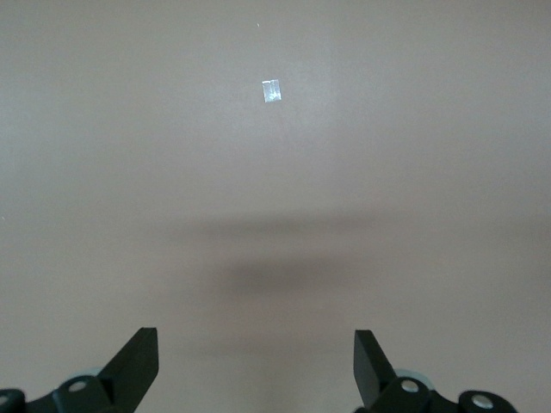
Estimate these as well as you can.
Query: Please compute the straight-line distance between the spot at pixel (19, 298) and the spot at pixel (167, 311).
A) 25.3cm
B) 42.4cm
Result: A) 25.3cm
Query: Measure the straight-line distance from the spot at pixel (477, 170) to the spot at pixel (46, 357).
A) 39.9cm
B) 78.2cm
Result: B) 78.2cm
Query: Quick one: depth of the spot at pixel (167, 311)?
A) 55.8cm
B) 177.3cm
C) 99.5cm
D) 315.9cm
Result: A) 55.8cm
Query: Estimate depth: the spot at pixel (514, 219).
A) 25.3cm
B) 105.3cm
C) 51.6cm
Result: C) 51.6cm
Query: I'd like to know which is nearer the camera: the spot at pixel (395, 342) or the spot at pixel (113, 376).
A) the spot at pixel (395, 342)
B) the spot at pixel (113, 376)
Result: B) the spot at pixel (113, 376)
